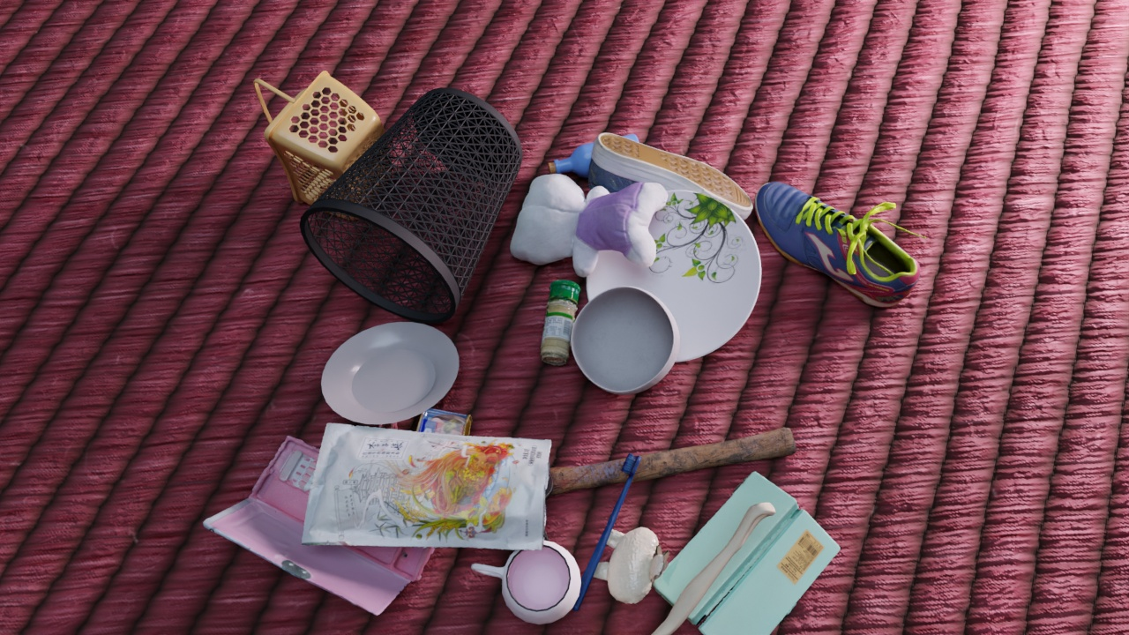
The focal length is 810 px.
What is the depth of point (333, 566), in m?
0.909
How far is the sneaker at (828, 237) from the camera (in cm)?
106.7
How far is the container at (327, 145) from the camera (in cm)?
110.2
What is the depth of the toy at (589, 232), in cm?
106.1
